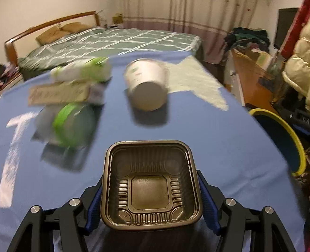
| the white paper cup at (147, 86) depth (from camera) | 7.9 in |
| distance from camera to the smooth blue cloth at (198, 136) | 7.8 in |
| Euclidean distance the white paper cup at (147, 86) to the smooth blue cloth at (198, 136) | 4.0 in |
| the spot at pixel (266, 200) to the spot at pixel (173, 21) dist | 125.6 in |
